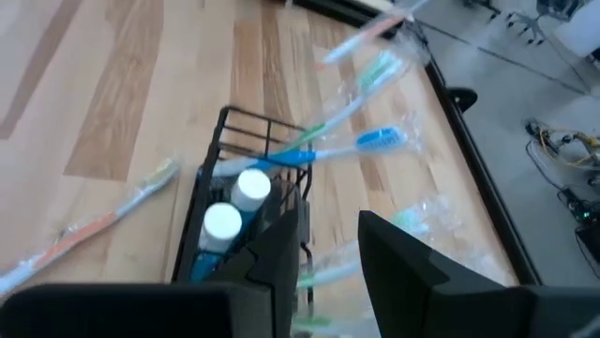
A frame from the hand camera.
Give me the width of the white bottle cap seen at (221, 224), please.
Answer: 0.02 m.
Please give distance of the white bottle cap seen at (221, 224) from the toothbrush seen at (73, 236).
Answer: 0.14 m.
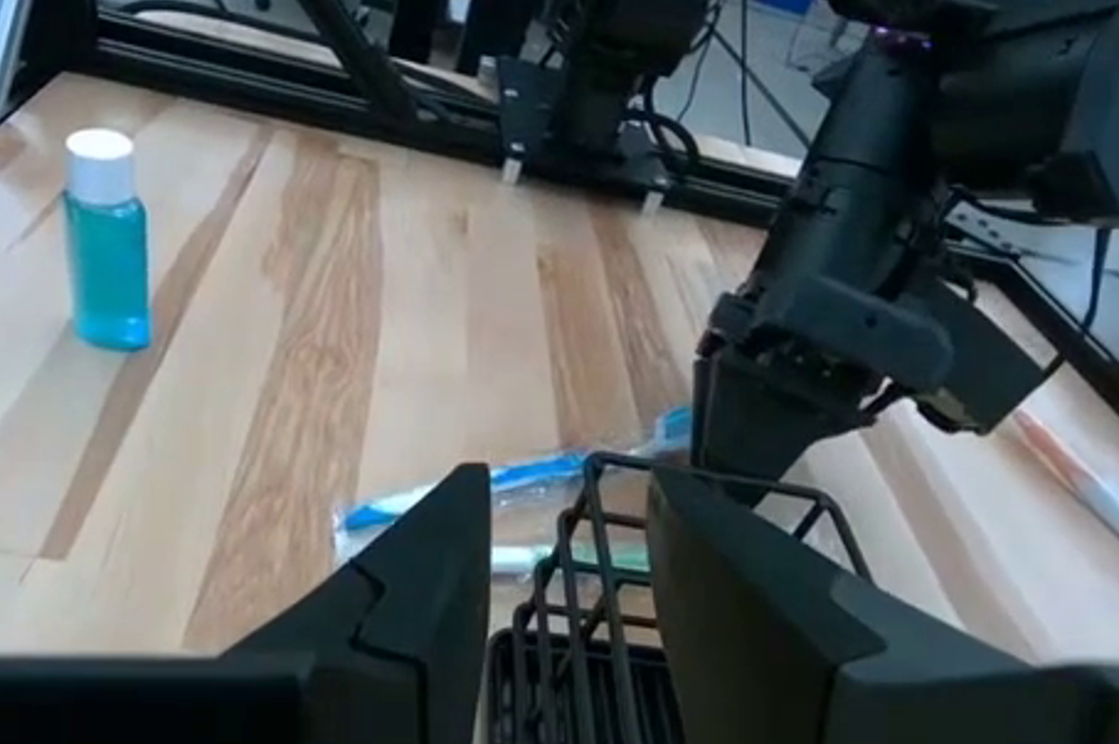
Give me the width of the blue-liquid bottle, please.
Answer: 0.03 m.
